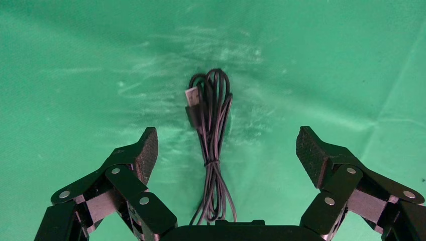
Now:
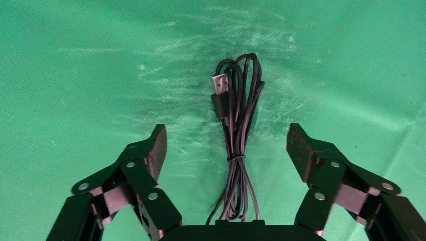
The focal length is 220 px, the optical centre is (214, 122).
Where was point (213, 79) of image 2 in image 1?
[186, 92]
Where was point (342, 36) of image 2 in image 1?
[304, 48]
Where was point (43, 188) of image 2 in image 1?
[31, 199]
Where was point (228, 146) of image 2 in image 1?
[204, 153]
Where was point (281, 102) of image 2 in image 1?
[252, 110]
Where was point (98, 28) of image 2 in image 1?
[78, 50]
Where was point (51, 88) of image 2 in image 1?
[36, 106]
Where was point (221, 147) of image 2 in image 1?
[199, 153]
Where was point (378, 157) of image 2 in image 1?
hidden
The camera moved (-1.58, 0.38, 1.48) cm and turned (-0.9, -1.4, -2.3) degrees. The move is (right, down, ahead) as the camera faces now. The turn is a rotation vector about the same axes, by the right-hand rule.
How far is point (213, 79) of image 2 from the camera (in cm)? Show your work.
Match in image 1: (186, 92)
Lens distortion: small
With the camera's turn undone = (186, 92) rotated by (0.9, 1.4, 2.3) degrees = (193, 88)
Disparity in x = 193 - 213 = -20 px
Pixels from centre = 193 - 214 = -21 px
Depth = (focal length × move right - pixels from centre × move ahead) / disparity = (220 × (-1.58) - (-21) × 1.48) / (-20) = (-347.6 - (-31.08)) / (-20) = -316.52 / (-20) = 15.8 cm
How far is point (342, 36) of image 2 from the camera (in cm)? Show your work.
Match in image 1: (304, 48)
Lens distortion: small
With the camera's turn undone = (304, 48) rotated by (0.9, 1.4, 2.3) degrees = (314, 47)
Disparity in x = 314 - 342 = -28 px
Pixels from centre = 314 - 214 = 100 px
Depth = (focal length × move right - pixels from centre × move ahead) / disparity = (220 × (-1.58) - 100 × 1.48) / (-28) = (-347.6 - 148) / (-28) = -495.6 / (-28) = 17.7 cm
